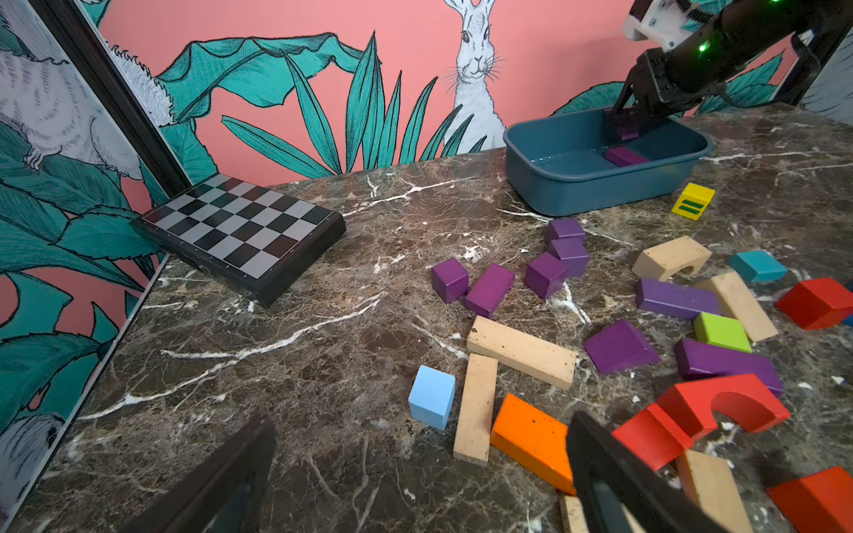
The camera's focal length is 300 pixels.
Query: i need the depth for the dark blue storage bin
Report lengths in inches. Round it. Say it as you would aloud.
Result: Fourteen inches.
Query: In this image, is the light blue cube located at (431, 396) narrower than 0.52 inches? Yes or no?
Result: No.
